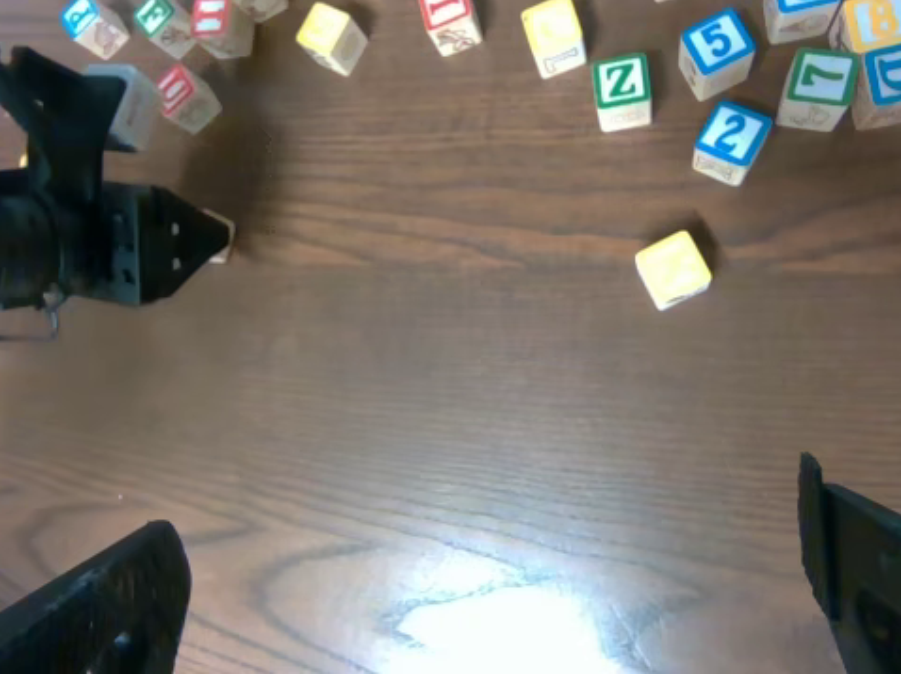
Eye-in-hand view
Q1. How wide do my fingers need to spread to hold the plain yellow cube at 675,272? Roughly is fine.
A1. 32 mm

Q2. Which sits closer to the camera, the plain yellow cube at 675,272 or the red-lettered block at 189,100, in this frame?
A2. the plain yellow cube

